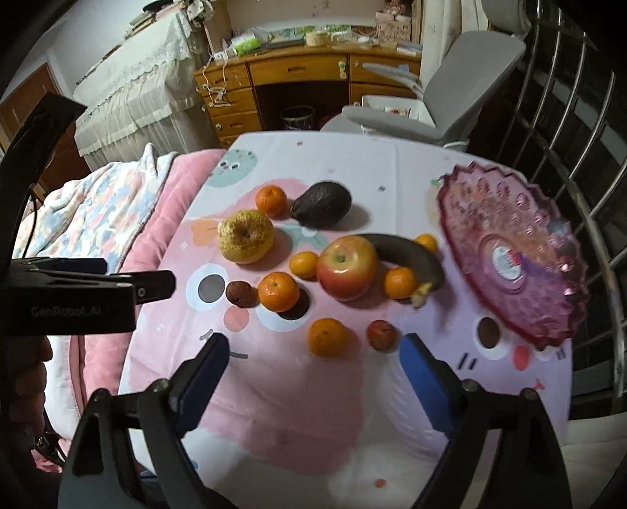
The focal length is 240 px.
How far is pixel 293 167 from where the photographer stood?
1.273 feet

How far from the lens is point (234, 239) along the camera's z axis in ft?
0.85

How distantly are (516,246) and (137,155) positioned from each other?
6.596 feet

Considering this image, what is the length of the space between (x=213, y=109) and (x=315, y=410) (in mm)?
1484

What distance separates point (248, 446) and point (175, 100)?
60.61 inches

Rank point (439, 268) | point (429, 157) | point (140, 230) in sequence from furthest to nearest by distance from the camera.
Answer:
point (140, 230) → point (429, 157) → point (439, 268)

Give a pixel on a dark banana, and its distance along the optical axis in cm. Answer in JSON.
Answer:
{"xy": [412, 255], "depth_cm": 23.7}

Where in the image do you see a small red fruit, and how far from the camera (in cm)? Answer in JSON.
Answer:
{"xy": [381, 334], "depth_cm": 22.2}

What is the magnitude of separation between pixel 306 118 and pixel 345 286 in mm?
1406

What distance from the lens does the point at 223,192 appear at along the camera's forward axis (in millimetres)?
378

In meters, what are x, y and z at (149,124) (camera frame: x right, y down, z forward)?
(-1.058, -0.931, 1.048)

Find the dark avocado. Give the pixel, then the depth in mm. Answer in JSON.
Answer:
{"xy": [321, 204], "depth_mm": 281}

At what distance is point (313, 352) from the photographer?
0.23m

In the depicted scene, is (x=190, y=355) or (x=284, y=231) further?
(x=284, y=231)

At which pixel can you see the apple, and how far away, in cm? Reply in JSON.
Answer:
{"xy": [347, 266], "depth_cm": 22.9}

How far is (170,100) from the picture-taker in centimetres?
90.6

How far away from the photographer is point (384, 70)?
0.67 metres

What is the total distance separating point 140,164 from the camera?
676 millimetres

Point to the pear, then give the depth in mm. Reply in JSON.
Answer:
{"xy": [246, 241], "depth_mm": 265}

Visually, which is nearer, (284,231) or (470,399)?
(470,399)

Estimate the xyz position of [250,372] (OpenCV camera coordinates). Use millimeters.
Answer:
(-70, 112, 239)

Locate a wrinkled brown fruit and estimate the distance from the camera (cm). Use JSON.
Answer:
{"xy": [240, 294], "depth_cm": 26.4}

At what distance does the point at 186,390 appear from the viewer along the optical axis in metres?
0.07
